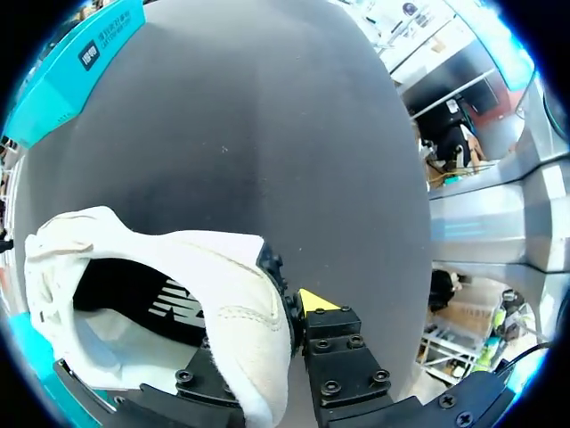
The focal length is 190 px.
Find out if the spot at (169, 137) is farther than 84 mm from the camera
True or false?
True.

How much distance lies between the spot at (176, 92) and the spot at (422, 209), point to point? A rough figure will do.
432 mm.

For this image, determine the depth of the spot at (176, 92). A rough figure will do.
186 mm.

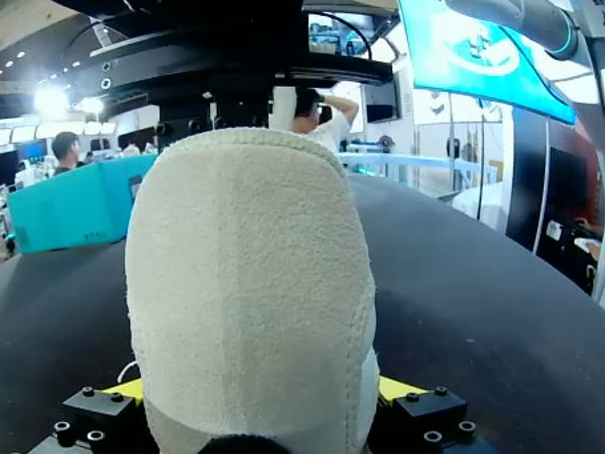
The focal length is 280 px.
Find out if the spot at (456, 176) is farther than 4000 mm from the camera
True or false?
False.

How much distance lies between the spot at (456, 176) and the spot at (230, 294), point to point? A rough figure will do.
3205 mm.

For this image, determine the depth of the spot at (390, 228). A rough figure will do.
407 mm.

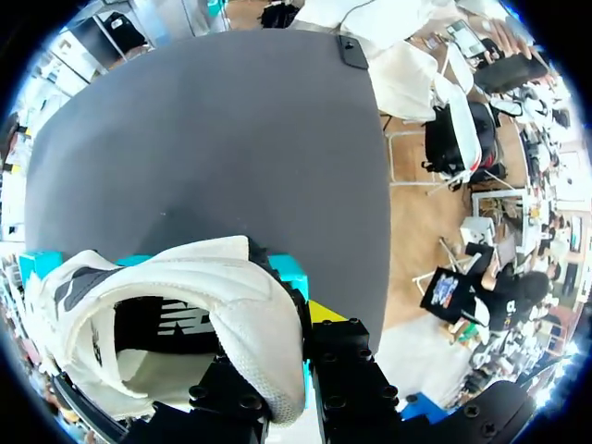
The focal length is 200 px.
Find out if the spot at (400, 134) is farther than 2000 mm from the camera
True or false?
False.

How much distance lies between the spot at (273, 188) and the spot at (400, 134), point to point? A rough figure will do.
1260 mm.

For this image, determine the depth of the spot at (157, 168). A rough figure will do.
333 mm.

